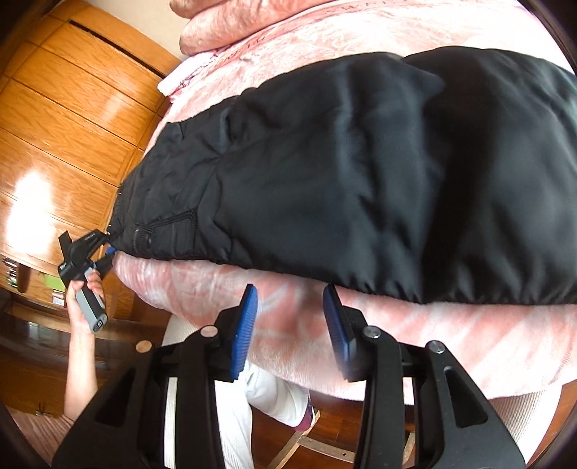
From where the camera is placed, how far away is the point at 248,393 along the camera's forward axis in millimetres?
315

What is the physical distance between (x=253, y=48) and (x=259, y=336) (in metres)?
0.579

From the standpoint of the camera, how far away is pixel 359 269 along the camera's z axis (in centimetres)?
10.9

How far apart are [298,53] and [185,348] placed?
1.219 feet

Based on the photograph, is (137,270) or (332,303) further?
(137,270)

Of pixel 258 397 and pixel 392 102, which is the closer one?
pixel 392 102

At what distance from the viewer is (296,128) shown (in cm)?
14.7

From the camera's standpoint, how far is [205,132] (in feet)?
0.775

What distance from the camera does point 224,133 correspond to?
0.711ft

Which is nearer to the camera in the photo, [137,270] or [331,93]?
[331,93]

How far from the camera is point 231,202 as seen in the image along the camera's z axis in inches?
6.30

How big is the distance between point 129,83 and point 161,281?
2.124 m

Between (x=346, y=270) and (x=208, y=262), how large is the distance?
0.142 meters

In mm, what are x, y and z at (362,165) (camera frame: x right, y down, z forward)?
(40, -40, 113)

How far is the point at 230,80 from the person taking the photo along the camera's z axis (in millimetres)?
359

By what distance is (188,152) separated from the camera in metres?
0.248

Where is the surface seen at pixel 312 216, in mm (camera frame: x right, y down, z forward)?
(12, -12, 125)

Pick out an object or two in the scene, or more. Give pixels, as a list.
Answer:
- pink bed (469, 346)
